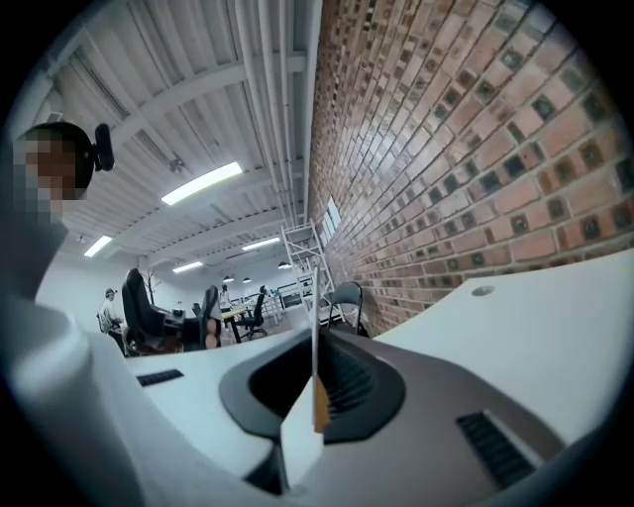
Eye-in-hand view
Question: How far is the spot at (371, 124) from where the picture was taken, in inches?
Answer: 22 in.

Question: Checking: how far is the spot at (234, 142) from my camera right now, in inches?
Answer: 66 in.

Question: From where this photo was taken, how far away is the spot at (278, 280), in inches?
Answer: 186 in.

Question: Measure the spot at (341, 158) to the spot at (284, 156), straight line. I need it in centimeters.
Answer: 127 cm.

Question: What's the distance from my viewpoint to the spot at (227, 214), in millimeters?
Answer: 3395 mm.

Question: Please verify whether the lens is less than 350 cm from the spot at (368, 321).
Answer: Yes.

